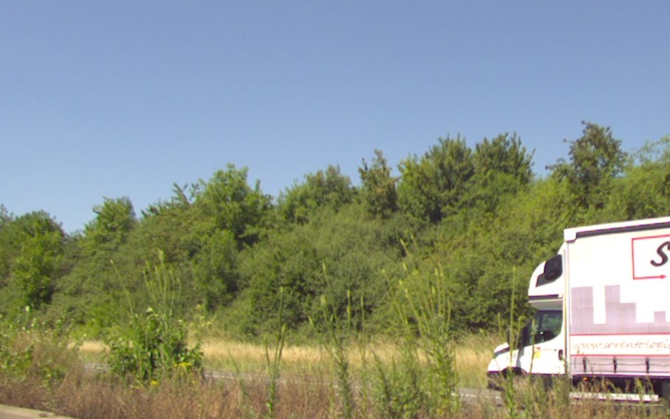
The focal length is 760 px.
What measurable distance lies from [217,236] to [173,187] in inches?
217

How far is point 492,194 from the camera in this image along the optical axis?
109ft

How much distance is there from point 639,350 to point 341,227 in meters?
25.4

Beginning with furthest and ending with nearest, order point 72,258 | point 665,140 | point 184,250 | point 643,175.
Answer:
point 72,258, point 184,250, point 665,140, point 643,175

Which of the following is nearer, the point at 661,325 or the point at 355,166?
the point at 661,325

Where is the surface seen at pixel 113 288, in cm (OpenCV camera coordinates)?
(-1532, 540, 5434)

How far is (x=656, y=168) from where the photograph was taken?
28485 mm

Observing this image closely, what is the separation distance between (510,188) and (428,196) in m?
3.98

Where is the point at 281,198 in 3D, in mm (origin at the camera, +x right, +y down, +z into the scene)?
(-3801, -756, 57227)

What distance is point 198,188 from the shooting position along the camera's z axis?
172ft

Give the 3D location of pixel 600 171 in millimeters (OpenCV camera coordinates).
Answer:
(10535, -1471, 29726)

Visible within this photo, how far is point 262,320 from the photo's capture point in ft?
125

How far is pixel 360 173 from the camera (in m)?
40.7

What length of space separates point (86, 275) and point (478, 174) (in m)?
32.5

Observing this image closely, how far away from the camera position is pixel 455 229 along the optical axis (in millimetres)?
34185

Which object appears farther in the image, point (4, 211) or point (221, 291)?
point (4, 211)

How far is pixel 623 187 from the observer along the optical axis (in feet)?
89.1

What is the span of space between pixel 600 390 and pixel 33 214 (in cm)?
7354

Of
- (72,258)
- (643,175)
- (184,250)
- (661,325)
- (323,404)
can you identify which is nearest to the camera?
(323,404)

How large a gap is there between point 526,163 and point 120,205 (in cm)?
4081

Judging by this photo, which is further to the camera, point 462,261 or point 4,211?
point 4,211

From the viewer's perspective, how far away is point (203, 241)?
4856 centimetres

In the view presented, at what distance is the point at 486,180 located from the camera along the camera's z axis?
107ft
